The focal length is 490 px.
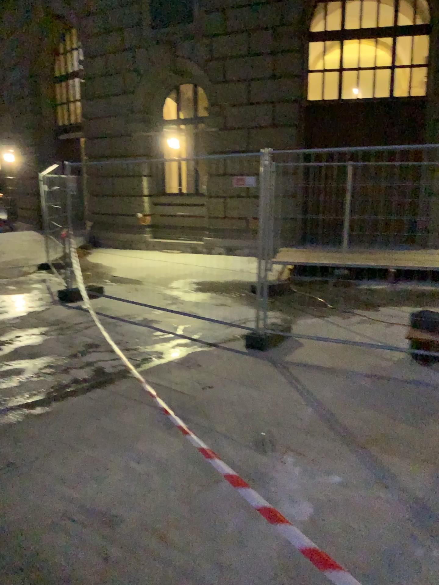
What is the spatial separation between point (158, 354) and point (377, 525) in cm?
286

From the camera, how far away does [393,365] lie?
4.39m

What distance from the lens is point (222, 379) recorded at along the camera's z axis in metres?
4.13

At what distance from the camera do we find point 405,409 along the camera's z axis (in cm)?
355

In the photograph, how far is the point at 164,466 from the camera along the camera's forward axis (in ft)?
9.12

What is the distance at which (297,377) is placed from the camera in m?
4.17

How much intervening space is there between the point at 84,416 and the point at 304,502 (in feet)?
5.49

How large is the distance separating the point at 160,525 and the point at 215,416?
1212 mm

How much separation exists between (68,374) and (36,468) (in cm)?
147

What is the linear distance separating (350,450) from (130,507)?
137 cm

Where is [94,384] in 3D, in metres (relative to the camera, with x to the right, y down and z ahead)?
(-1.02, 0.80, 3.97)

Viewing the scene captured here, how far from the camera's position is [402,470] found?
276 cm

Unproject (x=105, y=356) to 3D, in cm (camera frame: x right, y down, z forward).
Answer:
(-108, 67, 463)

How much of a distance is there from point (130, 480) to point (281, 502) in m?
0.82

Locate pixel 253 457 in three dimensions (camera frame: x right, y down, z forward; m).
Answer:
(0.21, 1.01, 2.88)

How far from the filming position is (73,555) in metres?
2.08

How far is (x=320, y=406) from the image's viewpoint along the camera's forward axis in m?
3.59

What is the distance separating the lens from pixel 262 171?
15.3 ft
